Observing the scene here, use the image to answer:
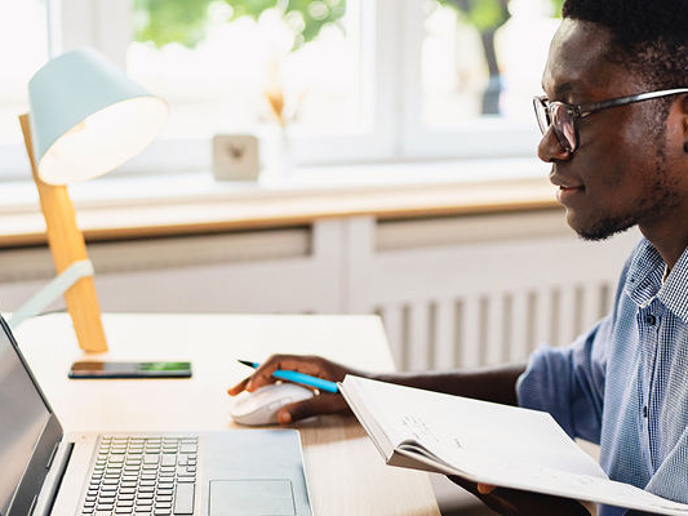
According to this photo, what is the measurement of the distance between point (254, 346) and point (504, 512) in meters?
0.56

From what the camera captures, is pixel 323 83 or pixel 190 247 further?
pixel 323 83

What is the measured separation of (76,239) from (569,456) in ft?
2.47

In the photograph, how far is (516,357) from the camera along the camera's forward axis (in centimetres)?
254

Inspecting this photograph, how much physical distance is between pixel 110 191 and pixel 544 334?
1097 millimetres

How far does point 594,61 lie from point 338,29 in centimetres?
159

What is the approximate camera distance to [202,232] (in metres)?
2.12

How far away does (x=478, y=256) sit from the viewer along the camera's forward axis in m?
2.39

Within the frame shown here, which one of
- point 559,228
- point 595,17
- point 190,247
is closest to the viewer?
point 595,17

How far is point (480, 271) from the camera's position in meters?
2.40

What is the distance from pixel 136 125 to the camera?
1.37 meters

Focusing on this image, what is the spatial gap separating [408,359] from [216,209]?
1.98ft

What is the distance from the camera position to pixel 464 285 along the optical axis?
239 centimetres

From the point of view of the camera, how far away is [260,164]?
7.73 feet

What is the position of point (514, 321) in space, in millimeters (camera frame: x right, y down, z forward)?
(406, 152, 2485)

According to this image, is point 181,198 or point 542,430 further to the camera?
point 181,198

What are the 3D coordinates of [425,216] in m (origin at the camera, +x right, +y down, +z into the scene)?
(0.18, -0.09, 2.34)

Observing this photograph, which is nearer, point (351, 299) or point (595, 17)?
point (595, 17)

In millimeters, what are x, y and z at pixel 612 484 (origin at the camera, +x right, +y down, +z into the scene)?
(248, 210, 966)

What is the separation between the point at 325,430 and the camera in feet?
4.01

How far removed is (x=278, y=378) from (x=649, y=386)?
1.48 ft

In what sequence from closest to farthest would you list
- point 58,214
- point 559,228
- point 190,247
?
point 58,214, point 190,247, point 559,228

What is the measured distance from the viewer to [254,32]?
2.46 metres
